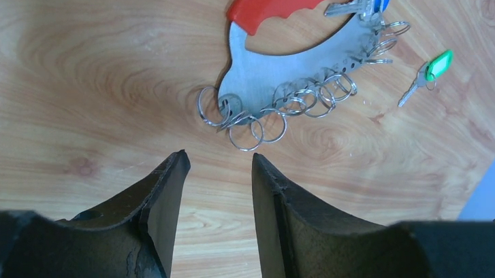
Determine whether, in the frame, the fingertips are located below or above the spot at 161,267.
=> above
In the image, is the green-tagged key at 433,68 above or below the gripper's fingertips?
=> above
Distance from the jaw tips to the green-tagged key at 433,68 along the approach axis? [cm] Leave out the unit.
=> 15.0
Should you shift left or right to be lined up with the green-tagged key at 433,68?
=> right
